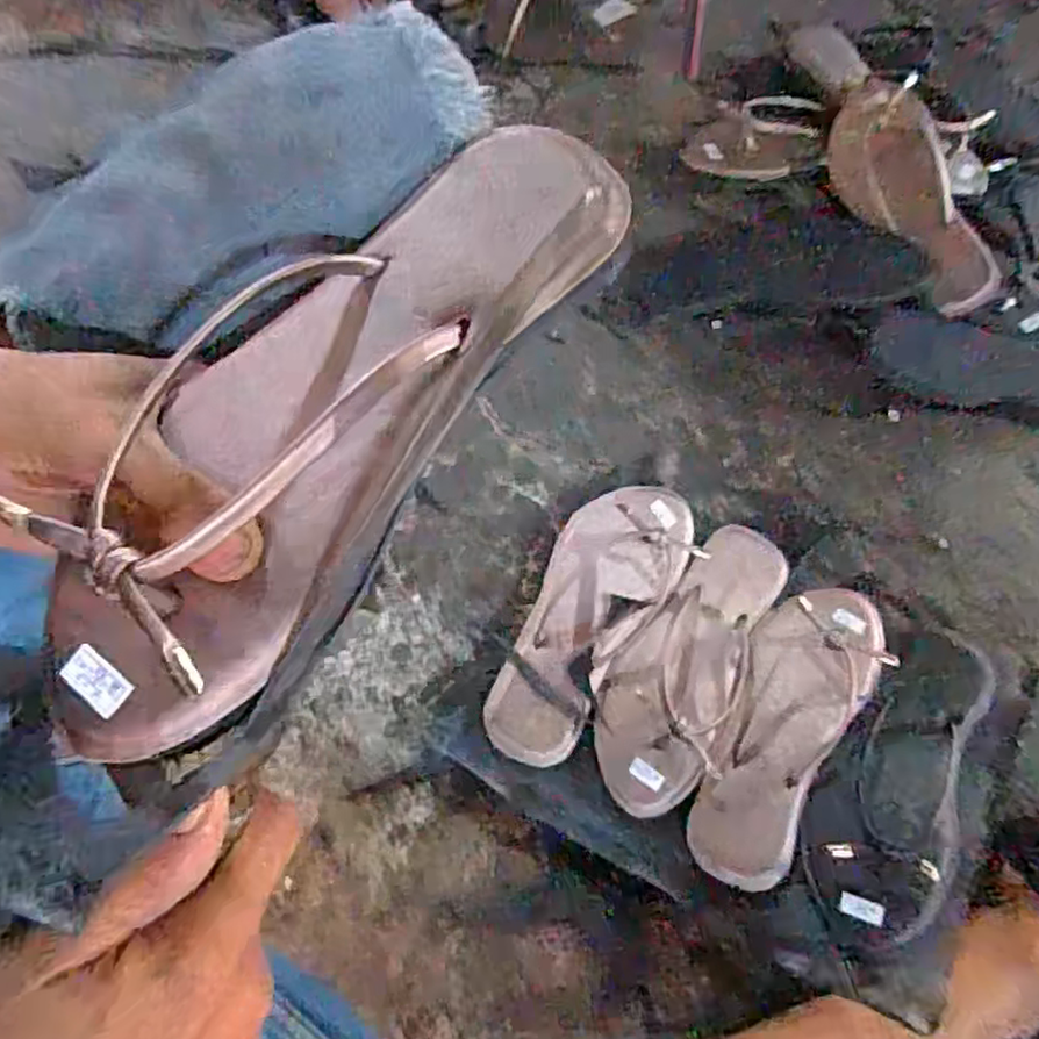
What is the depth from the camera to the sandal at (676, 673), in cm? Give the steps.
Opposite edges: (737, 526), (619, 808)
Actual size parallel to the image plane: about 23.2 cm
Size in the image = sqrt((737 - 619)^2 + (808 - 526)^2) = 306 px
Focal length: about 790 px
Distance = focal length * actual size / size in the image = 790 * 23.2 / 306 = 59.9 cm
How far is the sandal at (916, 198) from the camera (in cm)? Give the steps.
Opposite edges: (854, 86), (954, 317)
Actual size parallel to the image plane: about 24.0 cm
Size in the image = sqrt((954 - 854)^2 + (317 - 86)^2) = 252 px
Distance = focal length * actual size / size in the image = 790 * 24.0 / 252 = 75.2 cm
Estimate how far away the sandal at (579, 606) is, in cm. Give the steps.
Opposite edges: (665, 488), (499, 753)
Actual size parallel to the image plane: about 24.4 cm
Size in the image = sqrt((665 - 499)^2 + (753 - 488)^2) = 313 px
Distance = focal length * actual size / size in the image = 790 * 24.4 / 313 = 61.6 cm
